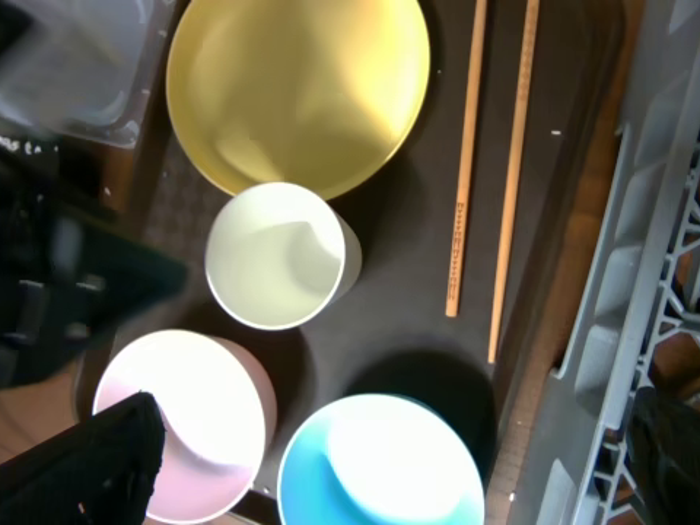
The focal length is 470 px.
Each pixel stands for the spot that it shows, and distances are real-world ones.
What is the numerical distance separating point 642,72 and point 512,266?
0.432 ft

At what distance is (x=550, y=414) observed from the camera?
0.844ft

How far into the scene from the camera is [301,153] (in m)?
0.33

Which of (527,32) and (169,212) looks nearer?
(527,32)

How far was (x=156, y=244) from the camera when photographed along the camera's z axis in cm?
36.2

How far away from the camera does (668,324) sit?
260 millimetres

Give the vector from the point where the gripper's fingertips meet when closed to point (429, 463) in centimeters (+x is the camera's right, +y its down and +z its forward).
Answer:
(4.4, 9.4, 20.4)

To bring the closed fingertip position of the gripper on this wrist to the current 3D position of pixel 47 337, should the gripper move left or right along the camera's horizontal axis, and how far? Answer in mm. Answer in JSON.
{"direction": "left", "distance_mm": 123}

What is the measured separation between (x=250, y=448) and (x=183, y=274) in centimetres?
15.2

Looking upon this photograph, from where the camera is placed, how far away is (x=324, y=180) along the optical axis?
0.32 m

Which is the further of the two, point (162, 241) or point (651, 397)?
point (162, 241)

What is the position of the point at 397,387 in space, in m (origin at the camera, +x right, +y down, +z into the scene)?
(0.032, 0.082, 0.310)

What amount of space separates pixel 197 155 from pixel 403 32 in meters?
0.16

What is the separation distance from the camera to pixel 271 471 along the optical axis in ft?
1.09

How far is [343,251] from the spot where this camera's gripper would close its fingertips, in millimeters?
155

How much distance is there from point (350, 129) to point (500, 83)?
0.10m

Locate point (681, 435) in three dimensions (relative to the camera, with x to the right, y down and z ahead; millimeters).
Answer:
(55, 29, 74)

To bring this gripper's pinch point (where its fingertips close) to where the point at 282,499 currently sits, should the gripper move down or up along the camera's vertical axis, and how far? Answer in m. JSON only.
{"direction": "down", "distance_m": 0.104}

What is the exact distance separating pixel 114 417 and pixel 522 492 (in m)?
0.26

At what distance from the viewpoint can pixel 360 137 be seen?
0.32 m

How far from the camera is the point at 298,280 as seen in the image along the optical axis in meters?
0.25

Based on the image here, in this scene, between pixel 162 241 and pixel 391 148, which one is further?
pixel 162 241

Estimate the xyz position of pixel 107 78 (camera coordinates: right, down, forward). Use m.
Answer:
(-0.183, -0.140, 0.369)

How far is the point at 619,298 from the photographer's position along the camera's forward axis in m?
0.22

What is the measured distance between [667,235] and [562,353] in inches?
4.61

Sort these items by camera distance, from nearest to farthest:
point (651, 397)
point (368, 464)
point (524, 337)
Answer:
point (651, 397)
point (524, 337)
point (368, 464)

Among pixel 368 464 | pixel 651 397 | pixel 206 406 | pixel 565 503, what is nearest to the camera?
pixel 651 397
